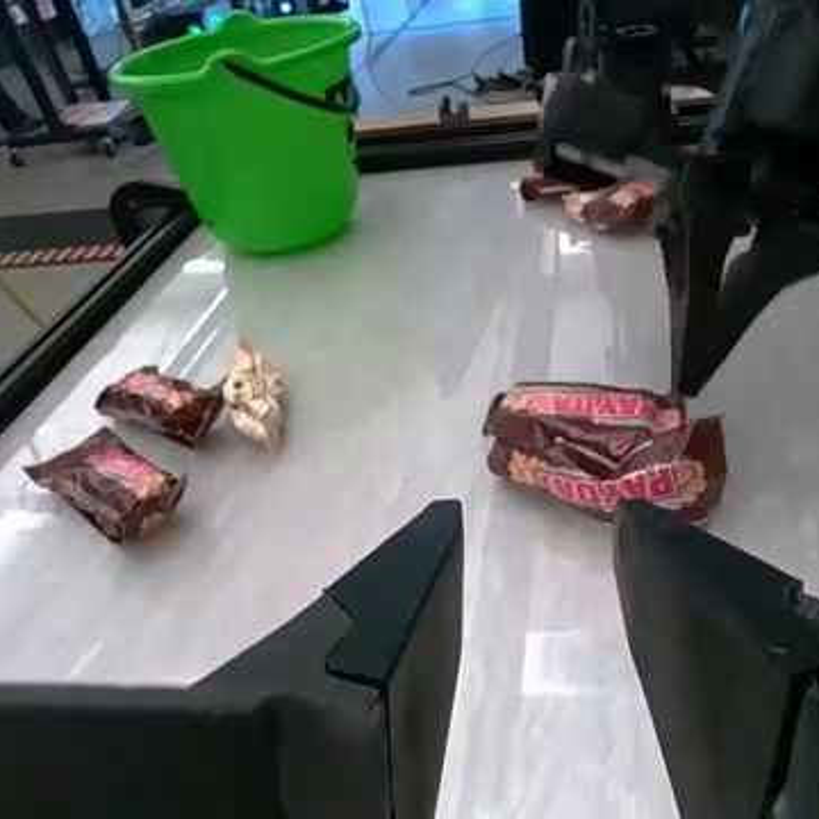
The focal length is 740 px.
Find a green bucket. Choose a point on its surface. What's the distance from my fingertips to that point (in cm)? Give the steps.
Where the fingertips would meet: at (545, 546), depth: about 11.0 cm
Green bucket: at (240, 89), depth: about 43.8 cm
Ahead = object depth - fingertip depth = 43.8 - 11.0 = 32.8 cm
Right of the fingertips: about -15.2 cm
Down from the fingertips: about -21.5 cm
Straight-line distance = sqrt(ahead^2 + right^2 + down^2) = sqrt(32.8^2 + (-15.2)^2 + (-21.5)^2) = 42.1 cm
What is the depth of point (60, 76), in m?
3.91
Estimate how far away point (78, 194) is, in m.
3.29
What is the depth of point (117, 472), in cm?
32.5
